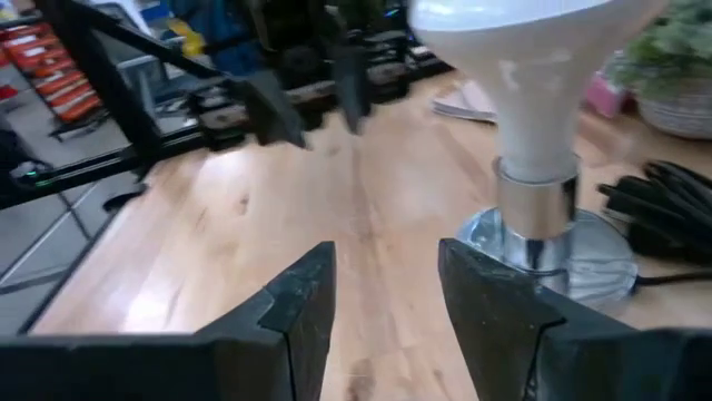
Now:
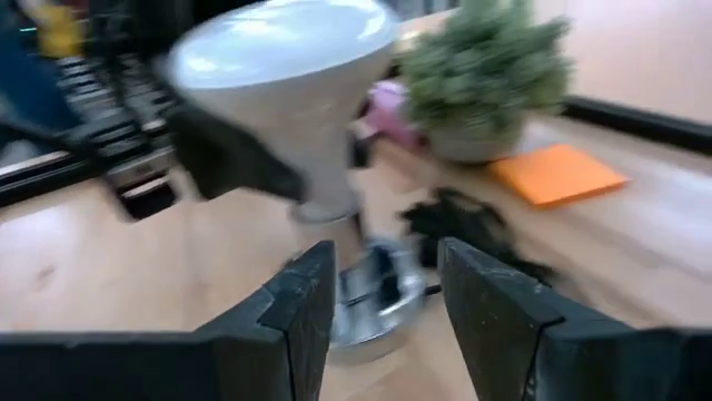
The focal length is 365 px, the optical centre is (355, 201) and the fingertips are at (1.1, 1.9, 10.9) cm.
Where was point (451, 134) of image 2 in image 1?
[666, 101]
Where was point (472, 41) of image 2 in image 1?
out of view
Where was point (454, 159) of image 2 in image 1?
[669, 132]
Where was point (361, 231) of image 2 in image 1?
[574, 199]
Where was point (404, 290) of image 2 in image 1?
[603, 274]
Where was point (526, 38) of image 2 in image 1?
out of view
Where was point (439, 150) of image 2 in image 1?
[650, 120]
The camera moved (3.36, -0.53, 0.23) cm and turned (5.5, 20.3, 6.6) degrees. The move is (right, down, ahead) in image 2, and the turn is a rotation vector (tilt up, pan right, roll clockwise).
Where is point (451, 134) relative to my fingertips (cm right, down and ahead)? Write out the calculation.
Same point in image 1: (666, 101)
Lens distortion: too large to triangulate
Depth ≈ 32.0 cm
Right of the camera = (x - centre x) * depth / focal length = (451 - 355) * 32.0 / 365 = 8.4 cm
Down from the camera = (y - centre y) * depth / focal length = (134 - 201) * 32.0 / 365 = -5.9 cm
Offset = (right, down, depth) - fingertips = (8.4, -5.9, 32.0) - (1.1, 1.9, 10.9) = (7.3, -7.8, 21.1) cm
Between the fingers? no
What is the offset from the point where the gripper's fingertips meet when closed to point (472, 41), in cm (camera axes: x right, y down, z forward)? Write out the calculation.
Same point in image 1: out of view, so can't triangulate
Depth ≈ 28.4 cm
Right of the camera ≈ 9.2 cm
Down from the camera ≈ -12.6 cm
Offset = (right, down, depth) - fingertips = (9.2, -12.6, 28.4) - (1.1, 1.9, 10.9) = (8.1, -14.5, 17.5) cm
Between the fingers? no
